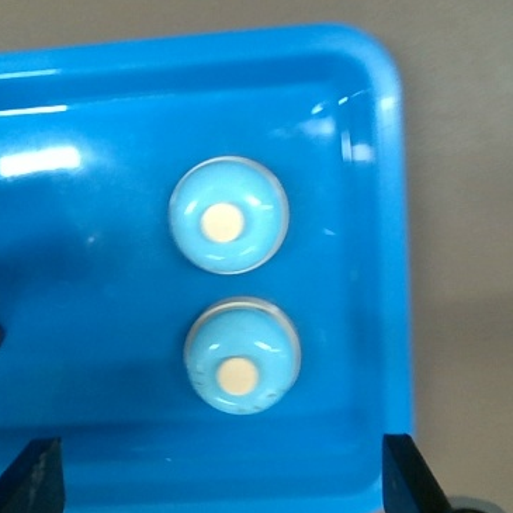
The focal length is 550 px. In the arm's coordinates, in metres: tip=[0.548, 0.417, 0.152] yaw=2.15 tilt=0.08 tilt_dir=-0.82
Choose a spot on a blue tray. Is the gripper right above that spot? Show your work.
Blue tray: at (72, 144)
Where the gripper would land: (254, 331)
Offset right in the picture ≈ -0.105 m
Offset up in the picture ≈ 0.099 m
Picture right, in the arm's axes = (cos(yaw), sin(yaw)) = (cos(2.15), sin(2.15)) = (-0.547, 0.837)
Picture up, in the arm's axes = (-sin(yaw), cos(yaw)) = (-0.837, -0.547)
Move = offset right × picture right + offset up × picture up = -0.105 × (-0.547, 0.837) + 0.099 × (-0.837, -0.547) = (-0.025, -0.142) m
Target = tip + move = (0.548, 0.417) + (-0.025, -0.142) = (0.523, 0.275) m
Length of the move = √((-0.025)² + (-0.142)²) = 0.144 m
Lined up (within 0.02 m)? 0.144 ≥ 0.02, so no
